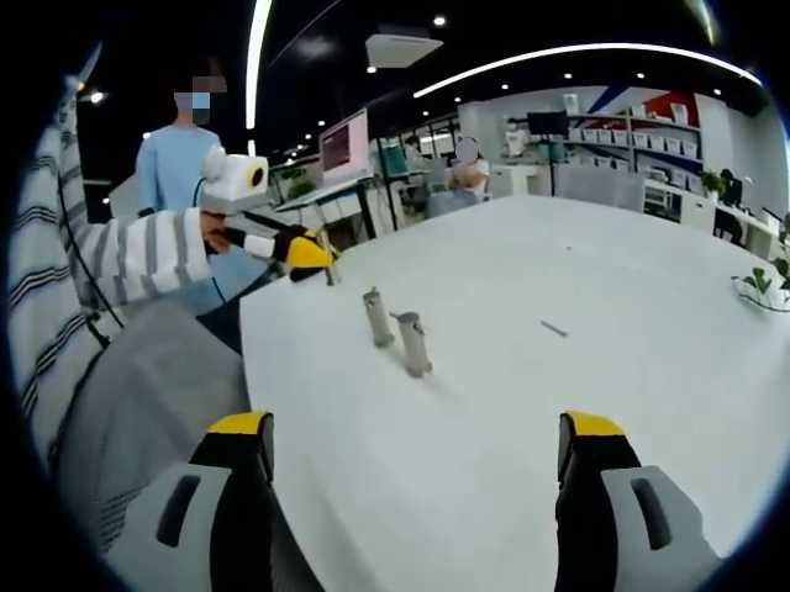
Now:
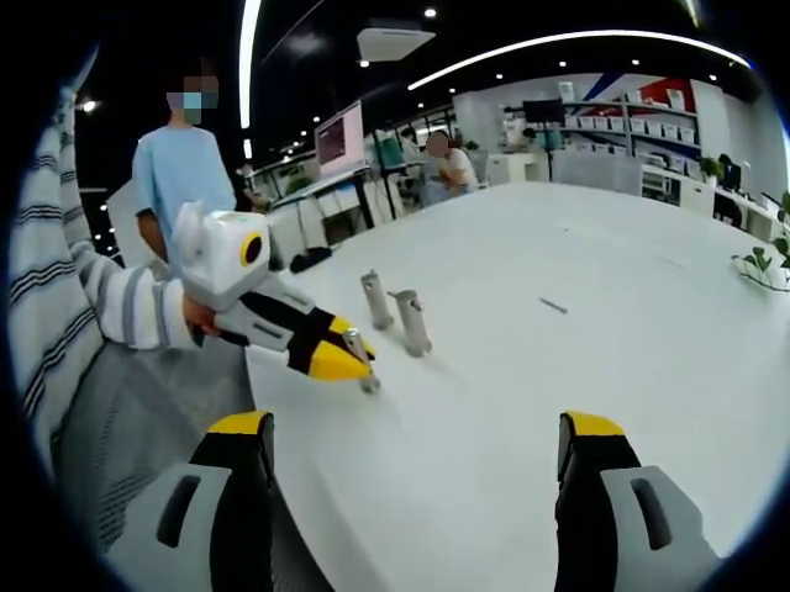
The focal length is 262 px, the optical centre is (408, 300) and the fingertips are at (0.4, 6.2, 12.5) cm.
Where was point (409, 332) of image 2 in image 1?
[410, 353]
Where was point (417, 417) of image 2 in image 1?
[417, 435]
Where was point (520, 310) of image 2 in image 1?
[520, 331]
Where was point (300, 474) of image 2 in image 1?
[297, 476]
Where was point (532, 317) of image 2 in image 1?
[532, 338]
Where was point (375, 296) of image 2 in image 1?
[377, 315]
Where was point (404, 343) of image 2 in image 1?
[404, 363]
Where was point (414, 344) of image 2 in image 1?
[414, 365]
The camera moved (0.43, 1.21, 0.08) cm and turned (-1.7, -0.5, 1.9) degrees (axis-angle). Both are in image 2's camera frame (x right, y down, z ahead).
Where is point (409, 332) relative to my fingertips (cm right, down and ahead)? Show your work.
In image 1: (410, 353)
Lens distortion: small
With the camera's turn undone = (410, 353) rotated by (1.7, 0.5, -1.9) degrees = (414, 345)
Disparity in y = 345 - 332 = 13 px
Pixels from centre = 345 - 300 = 45 px
Depth = (focal length * move down - pixels from centre * move ahead) / disparity = (262 * 1.21 - 45 * 0.08) / 13 = (317.02 - 3.6) / 13 = 313.42 / 13 = 24.1 cm
Right of the camera = (x - centre x) * depth / focal length = (409 - 408) * 24.1 / 262 = 0.1 cm
Down from the camera = (y - centre y) * depth / focal length = (332 - 300) * 24.1 / 262 = 2.9 cm
From the fingertips = (right, down, depth) - fingertips = (0.1, 2.9, 24.1) - (0.4, 6.2, 12.5) = (-0.3, -3.3, 11.6) cm
Between the fingers? no
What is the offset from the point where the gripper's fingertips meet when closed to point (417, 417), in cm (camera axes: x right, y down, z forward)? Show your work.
In image 1: (417, 435)
Lens distortion: too large to triangulate
Depth ≈ 19.3 cm
Right of the camera ≈ 0.7 cm
Down from the camera ≈ 9.3 cm
From the fingertips = (right, down, depth) - fingertips = (0.7, 9.3, 19.3) - (0.4, 6.2, 12.5) = (0.3, 3.1, 6.8) cm
Between the fingers? no
